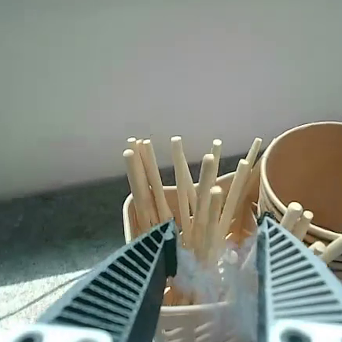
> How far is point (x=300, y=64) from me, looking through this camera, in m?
0.368 meters
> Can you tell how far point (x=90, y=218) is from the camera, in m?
0.390 meters
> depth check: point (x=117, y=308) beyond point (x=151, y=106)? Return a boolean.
false
